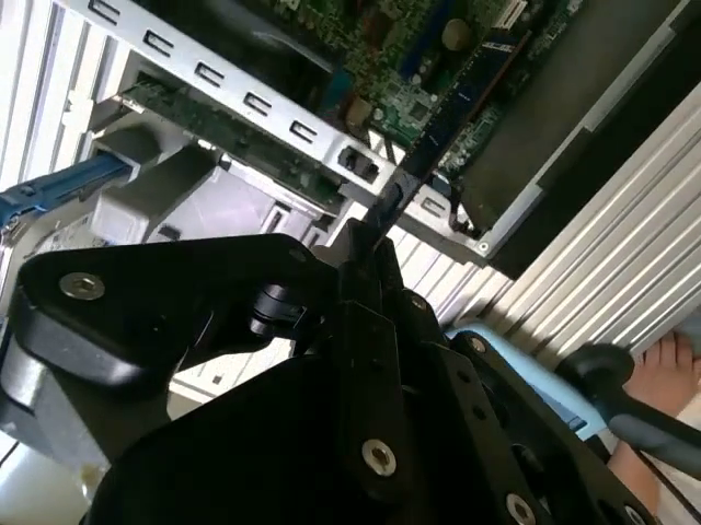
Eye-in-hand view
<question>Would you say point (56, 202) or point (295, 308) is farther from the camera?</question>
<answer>The farther one is point (56, 202).</answer>
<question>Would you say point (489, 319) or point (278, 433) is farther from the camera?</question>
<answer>The farther one is point (489, 319).</answer>
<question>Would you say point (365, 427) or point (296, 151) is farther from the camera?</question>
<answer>The farther one is point (296, 151).</answer>
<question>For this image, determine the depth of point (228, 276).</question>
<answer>It's roughly 9.4 centimetres from the lens.</answer>
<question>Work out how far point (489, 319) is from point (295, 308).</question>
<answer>approx 37.0 centimetres</answer>
